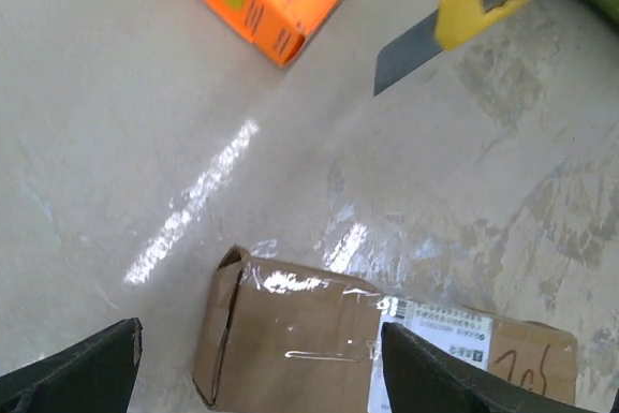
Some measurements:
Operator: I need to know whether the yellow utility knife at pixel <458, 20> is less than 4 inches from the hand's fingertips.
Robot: no
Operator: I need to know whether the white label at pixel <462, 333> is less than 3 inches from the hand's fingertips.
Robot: no
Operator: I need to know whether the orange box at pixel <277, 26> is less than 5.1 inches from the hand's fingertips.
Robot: no
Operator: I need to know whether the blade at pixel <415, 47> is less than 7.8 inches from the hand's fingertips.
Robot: yes
